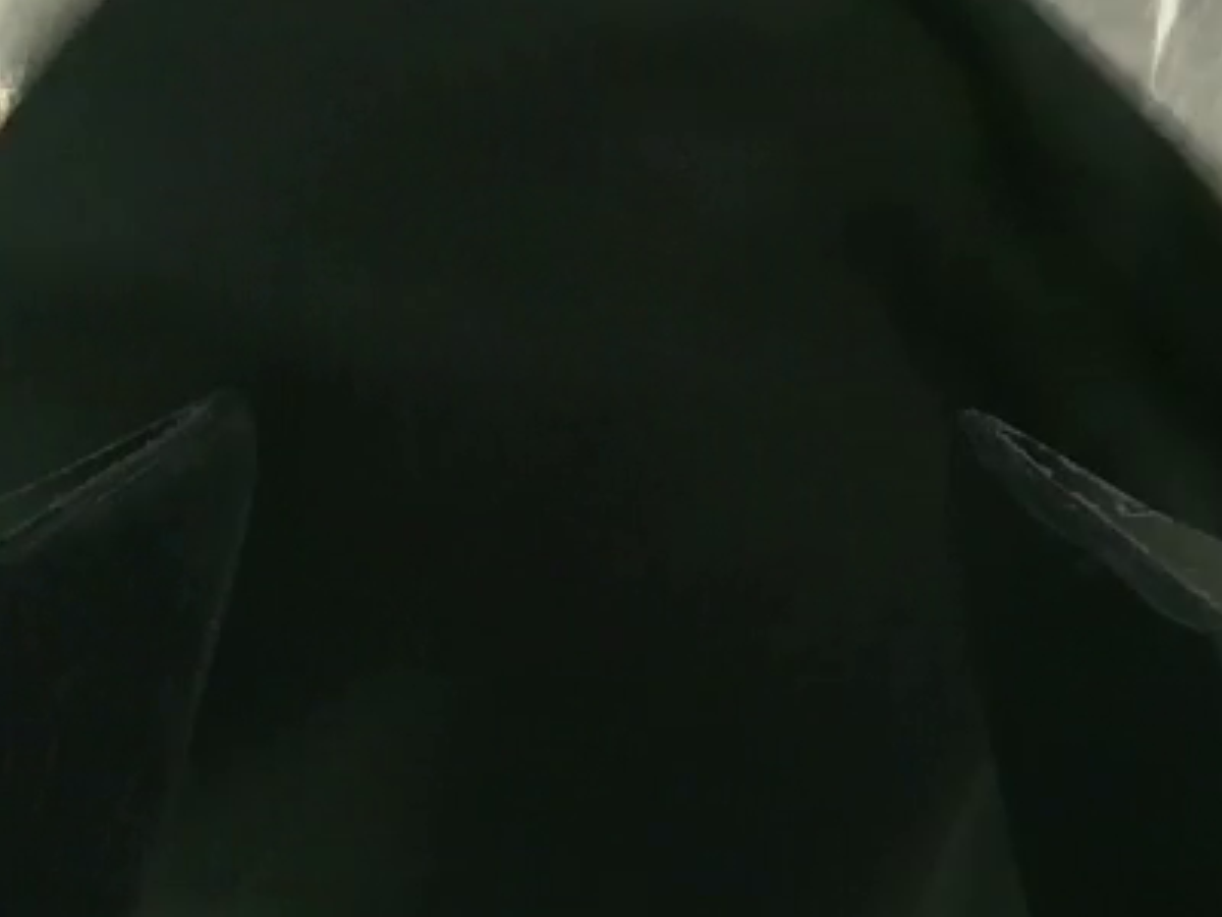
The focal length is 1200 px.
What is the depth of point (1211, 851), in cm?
7.9
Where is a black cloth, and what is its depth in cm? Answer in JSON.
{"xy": [536, 123], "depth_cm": 18.9}
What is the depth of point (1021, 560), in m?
0.119
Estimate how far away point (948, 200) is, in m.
0.214
